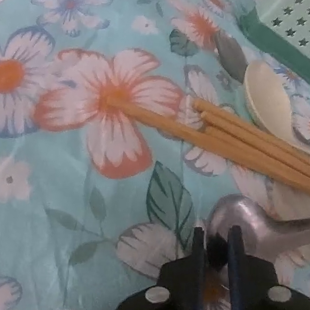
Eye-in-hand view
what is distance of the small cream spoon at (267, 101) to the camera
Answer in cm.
21.3 centimeters
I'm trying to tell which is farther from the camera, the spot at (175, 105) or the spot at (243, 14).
the spot at (243, 14)
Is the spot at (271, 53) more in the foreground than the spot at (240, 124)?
no
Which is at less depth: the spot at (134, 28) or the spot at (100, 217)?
the spot at (100, 217)
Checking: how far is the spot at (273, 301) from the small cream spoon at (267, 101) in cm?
17.4 centimeters
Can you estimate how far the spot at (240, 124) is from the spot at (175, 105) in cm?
4.2 centimeters
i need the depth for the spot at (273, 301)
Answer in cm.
6.9 centimeters
